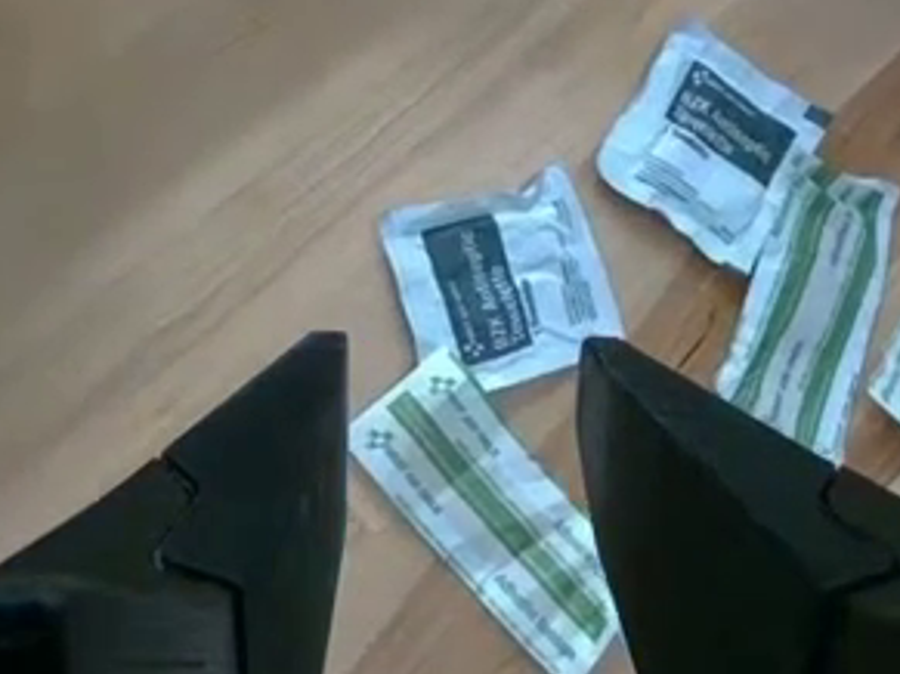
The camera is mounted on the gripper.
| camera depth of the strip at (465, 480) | 24.8 cm. |
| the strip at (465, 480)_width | 3.3 cm. |
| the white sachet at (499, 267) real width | 5.4 cm. |
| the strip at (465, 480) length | 8.4 cm. |
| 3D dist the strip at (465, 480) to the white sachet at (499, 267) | 5.4 cm. |
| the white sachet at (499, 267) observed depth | 25.7 cm. |
